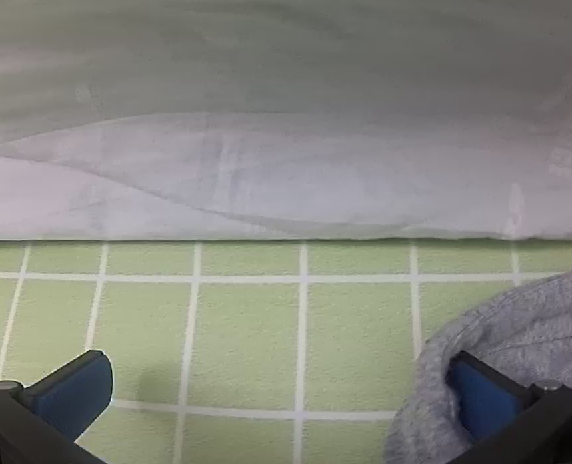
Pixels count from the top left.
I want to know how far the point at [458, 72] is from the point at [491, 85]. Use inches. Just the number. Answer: 0.5
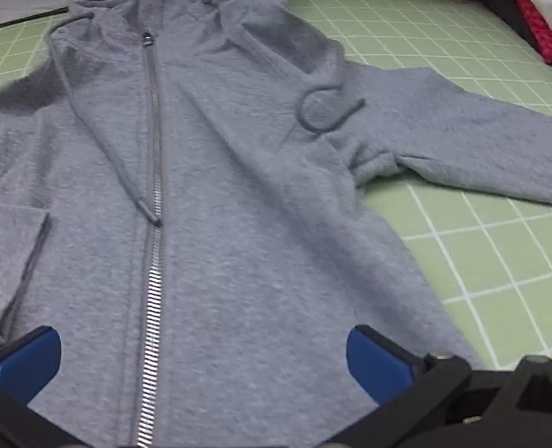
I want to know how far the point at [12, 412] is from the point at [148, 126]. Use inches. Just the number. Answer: 10.6
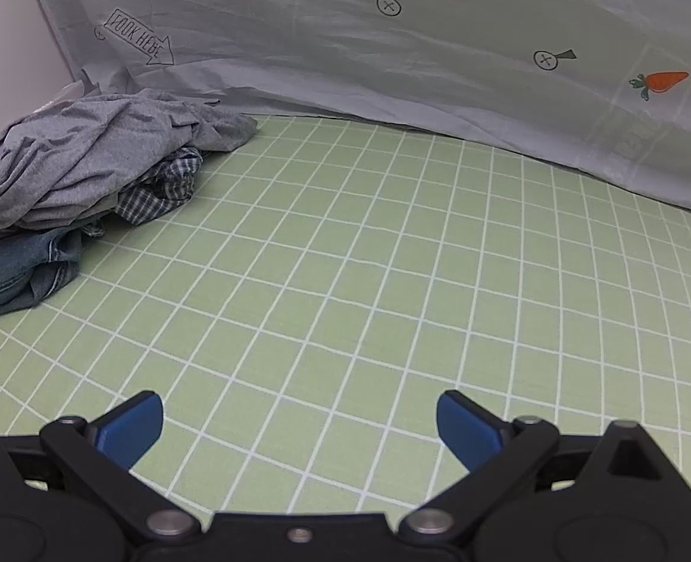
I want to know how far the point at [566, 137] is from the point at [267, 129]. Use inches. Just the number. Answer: 15.3
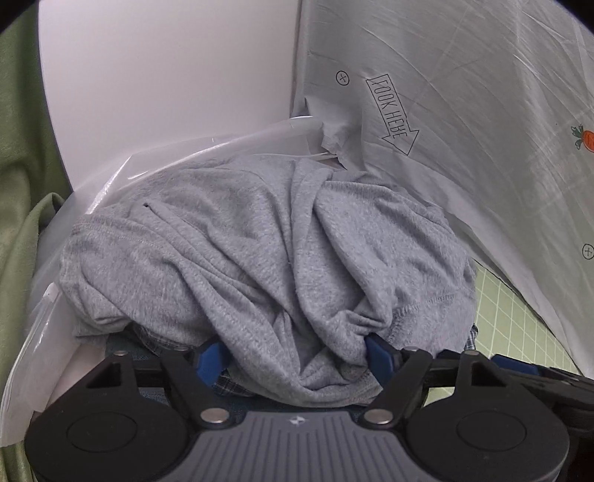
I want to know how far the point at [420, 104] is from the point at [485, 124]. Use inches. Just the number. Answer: 4.1
